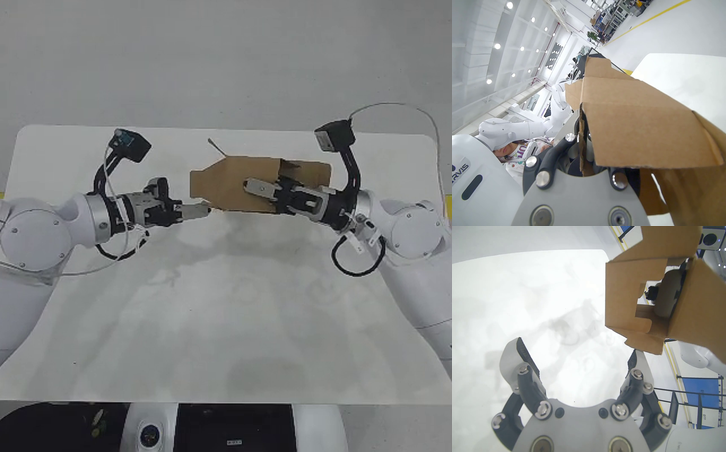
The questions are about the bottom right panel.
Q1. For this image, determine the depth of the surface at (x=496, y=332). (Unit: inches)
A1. ~7.9 inches.

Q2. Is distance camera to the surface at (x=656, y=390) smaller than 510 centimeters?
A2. Yes.

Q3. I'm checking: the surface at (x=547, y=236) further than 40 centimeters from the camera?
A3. Yes.

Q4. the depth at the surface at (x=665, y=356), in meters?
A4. ~2.784 meters.

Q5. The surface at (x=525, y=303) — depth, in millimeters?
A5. ~247 millimeters.

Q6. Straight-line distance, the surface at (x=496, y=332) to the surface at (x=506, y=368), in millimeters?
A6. ~180 millimeters.

